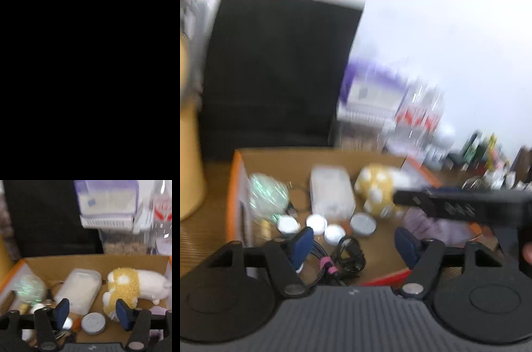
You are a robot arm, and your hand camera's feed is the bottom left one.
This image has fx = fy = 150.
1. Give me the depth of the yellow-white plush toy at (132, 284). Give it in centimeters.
approximately 24 cm
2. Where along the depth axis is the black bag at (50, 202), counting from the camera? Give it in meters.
approximately 0.31 m
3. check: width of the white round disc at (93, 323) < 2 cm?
no
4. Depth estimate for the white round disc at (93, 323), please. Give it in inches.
approximately 9 in
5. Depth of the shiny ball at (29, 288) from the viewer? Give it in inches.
approximately 11 in
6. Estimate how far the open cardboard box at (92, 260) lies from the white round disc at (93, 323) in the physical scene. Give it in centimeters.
approximately 12 cm
